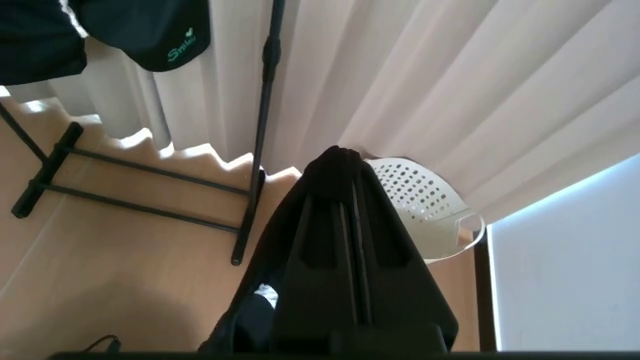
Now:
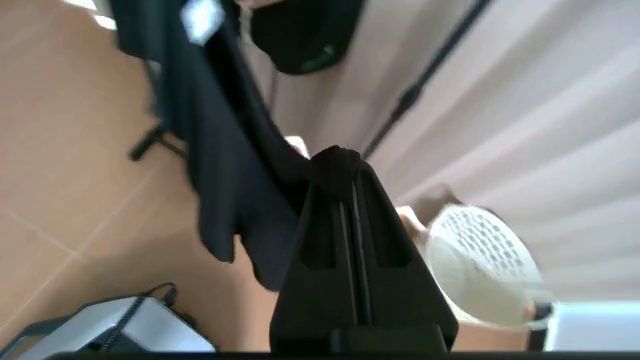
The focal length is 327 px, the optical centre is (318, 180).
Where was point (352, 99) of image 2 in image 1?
[239, 84]
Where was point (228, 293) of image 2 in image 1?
[174, 322]
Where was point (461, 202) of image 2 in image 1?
[377, 157]
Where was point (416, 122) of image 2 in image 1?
[308, 90]
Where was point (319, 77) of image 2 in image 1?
[198, 70]
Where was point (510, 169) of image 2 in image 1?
[404, 109]
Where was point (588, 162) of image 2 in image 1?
[460, 80]
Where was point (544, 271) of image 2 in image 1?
[465, 196]
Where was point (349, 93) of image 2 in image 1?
[233, 78]
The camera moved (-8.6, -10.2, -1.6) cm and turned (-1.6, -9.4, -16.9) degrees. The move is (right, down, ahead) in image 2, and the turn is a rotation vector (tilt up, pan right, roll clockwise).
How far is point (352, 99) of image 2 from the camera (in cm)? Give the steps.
Match in image 1: (239, 84)
Lens distortion: small
With the camera's turn undone = (239, 84) rotated by (1.6, 9.4, 16.9) degrees = (325, 65)
Disparity in y = 65 − 99 = -34 px
Pixels from centre = 65 − 180 = -115 px
Depth = (focal length × move down − pixels from centre × move ahead) / disparity = (327 × (-10.2) − (-115) × (-1.6)) / (-34) = (-3335.4 − 184) / (-34) = -3519.4 / (-34) = 103.5 cm
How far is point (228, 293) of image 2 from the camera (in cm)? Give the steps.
Match in image 1: (174, 322)
Lens distortion: small
With the camera's turn undone = (174, 322) rotated by (1.6, 9.4, 16.9) degrees = (204, 266)
Disparity in y = 266 − 293 = -27 px
Pixels from centre = 266 − 180 = 86 px
Depth = (focal length × move down − pixels from centre × move ahead) / disparity = (327 × (-10.2) − 86 × (-1.6)) / (-27) = (-3335.4 − (-137.6)) / (-27) = -3197.8 / (-27) = 118.4 cm
